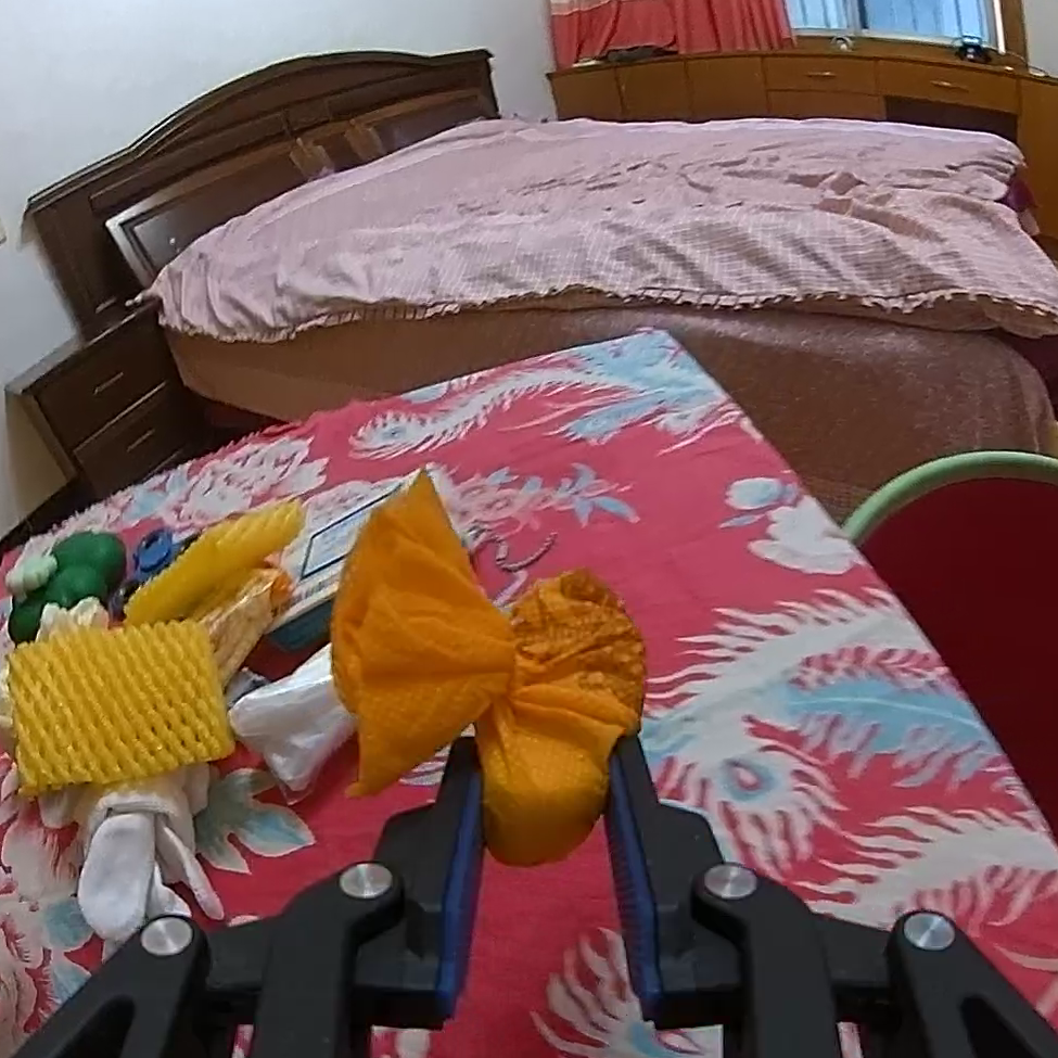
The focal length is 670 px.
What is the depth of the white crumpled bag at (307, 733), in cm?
22.1
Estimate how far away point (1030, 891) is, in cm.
13.5
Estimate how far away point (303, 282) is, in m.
1.15
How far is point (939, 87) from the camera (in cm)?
173.2
